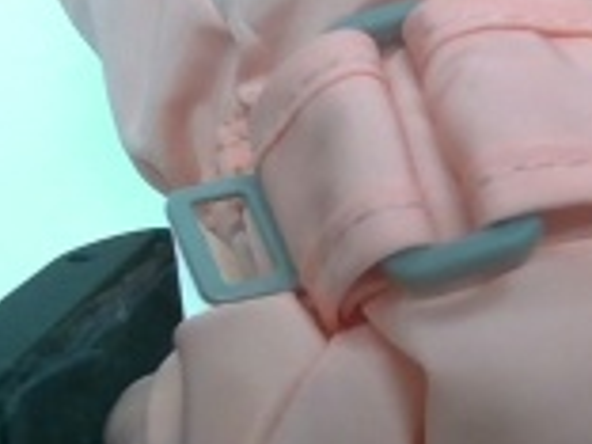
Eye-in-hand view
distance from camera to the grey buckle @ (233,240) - 81 millimeters
